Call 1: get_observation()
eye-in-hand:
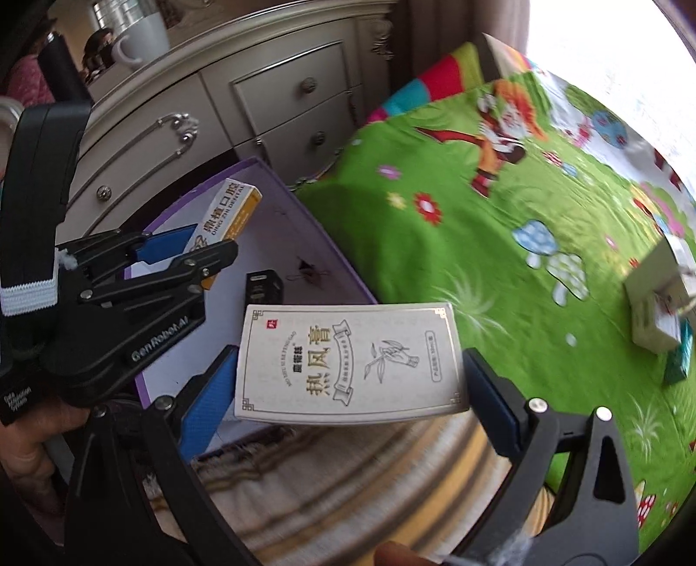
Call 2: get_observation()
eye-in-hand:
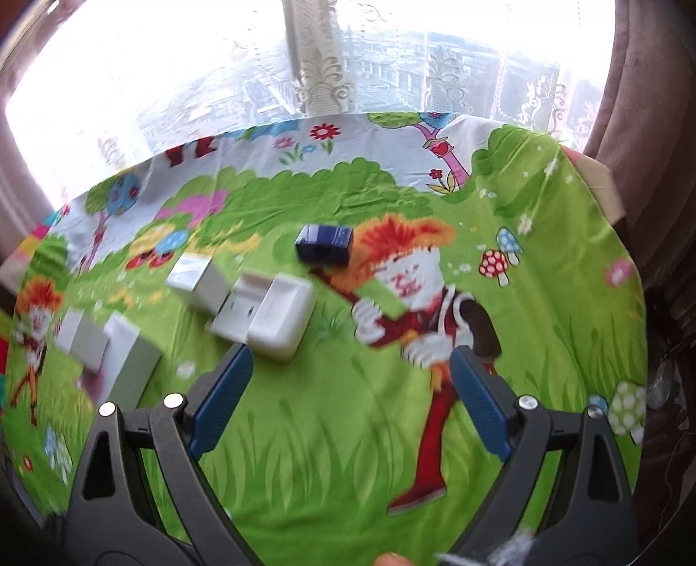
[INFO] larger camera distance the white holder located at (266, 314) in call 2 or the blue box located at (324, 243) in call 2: the blue box
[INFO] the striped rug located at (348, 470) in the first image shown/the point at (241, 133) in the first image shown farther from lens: the point at (241, 133) in the first image shown
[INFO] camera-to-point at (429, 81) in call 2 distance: 0.341 meters
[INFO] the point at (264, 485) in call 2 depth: 0.129 meters
